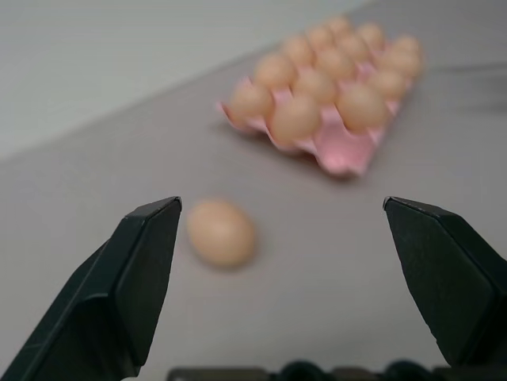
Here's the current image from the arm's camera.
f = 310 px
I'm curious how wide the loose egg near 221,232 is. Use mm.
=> 51 millimeters.
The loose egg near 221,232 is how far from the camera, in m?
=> 0.187 meters.
